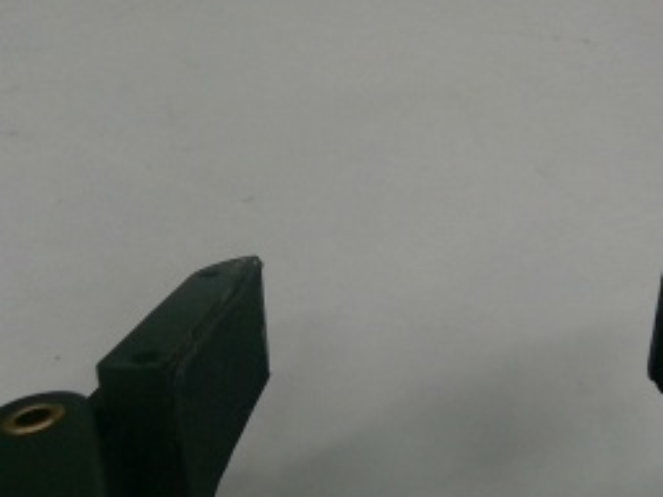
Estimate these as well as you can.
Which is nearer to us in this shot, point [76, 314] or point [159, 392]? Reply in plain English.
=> Between point [76, 314] and point [159, 392], the one that comes first in depth is point [159, 392].
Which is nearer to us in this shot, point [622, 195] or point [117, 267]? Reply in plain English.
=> Between point [622, 195] and point [117, 267], the one that comes first in depth is point [117, 267].
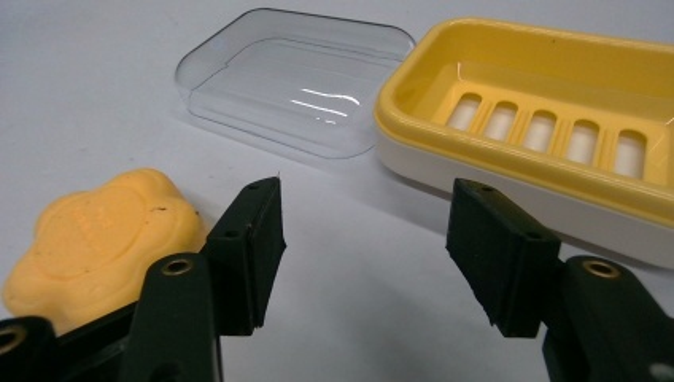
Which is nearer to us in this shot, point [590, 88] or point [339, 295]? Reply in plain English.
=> Between point [590, 88] and point [339, 295], the one that comes first in depth is point [339, 295].
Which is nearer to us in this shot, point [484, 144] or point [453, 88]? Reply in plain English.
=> Between point [484, 144] and point [453, 88], the one that comes first in depth is point [484, 144].
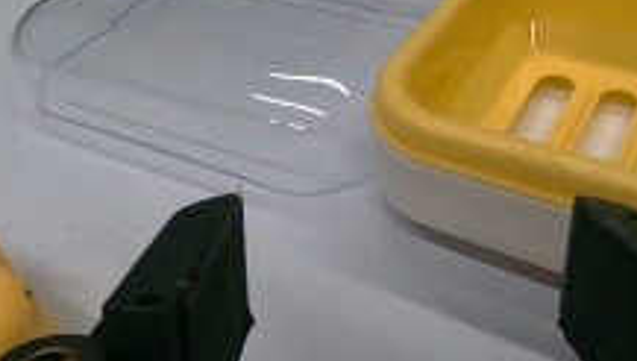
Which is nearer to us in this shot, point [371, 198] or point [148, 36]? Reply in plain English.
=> Between point [371, 198] and point [148, 36], the one that comes first in depth is point [371, 198].
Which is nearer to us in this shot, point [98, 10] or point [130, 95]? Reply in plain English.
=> Between point [98, 10] and point [130, 95], the one that comes first in depth is point [130, 95].
